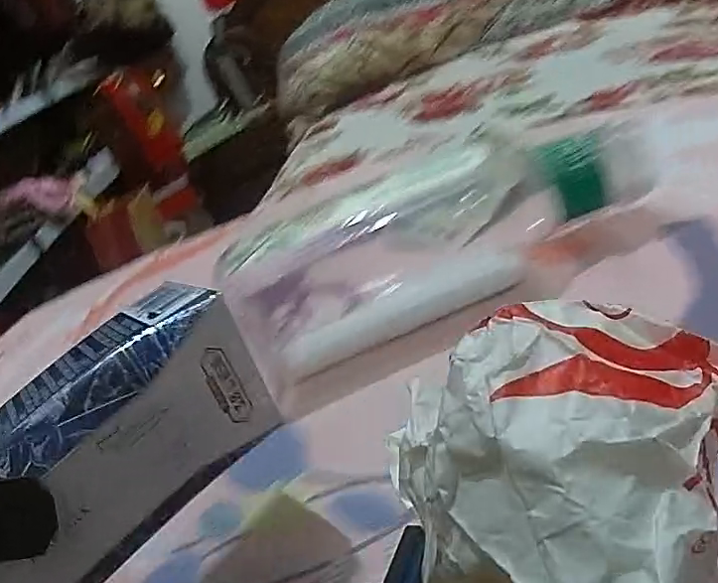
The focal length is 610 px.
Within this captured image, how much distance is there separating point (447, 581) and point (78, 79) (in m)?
2.330

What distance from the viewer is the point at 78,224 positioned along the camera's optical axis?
5.678 feet

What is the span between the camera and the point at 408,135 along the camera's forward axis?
0.927m

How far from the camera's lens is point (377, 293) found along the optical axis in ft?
1.063

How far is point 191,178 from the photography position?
83.59 inches

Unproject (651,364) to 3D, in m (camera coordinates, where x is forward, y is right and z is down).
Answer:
(0.086, 0.045, 0.011)

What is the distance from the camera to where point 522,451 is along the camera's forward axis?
3.12 inches

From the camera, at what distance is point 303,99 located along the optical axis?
4.806 ft

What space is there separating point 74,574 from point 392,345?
0.563 feet

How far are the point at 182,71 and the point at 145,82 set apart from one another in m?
0.224

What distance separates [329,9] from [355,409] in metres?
2.096

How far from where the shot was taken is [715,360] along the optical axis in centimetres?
8.7

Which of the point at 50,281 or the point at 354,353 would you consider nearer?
the point at 354,353

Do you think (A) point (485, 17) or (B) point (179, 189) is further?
(B) point (179, 189)

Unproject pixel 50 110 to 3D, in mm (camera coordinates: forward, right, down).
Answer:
(1898, -1115, -660)

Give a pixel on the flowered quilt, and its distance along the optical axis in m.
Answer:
(626, 53), 0.931 m

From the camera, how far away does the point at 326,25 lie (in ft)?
6.413

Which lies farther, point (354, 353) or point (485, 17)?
point (485, 17)
